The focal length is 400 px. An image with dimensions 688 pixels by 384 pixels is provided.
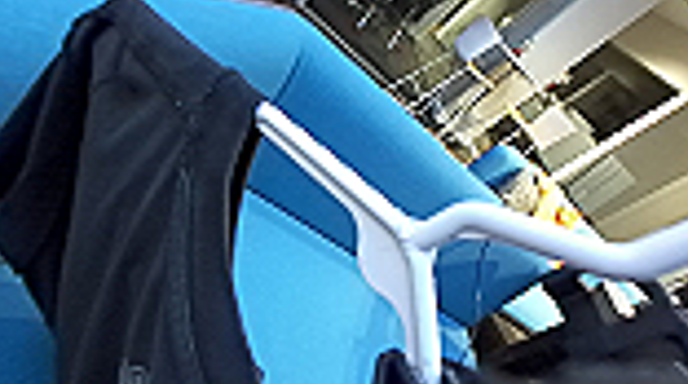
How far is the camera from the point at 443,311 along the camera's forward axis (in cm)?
112.6

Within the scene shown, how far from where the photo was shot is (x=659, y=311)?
0.739m

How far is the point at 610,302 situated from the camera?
89.0cm

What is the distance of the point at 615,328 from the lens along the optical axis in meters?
0.821

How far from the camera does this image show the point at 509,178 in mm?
1800

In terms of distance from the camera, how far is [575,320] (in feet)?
3.064
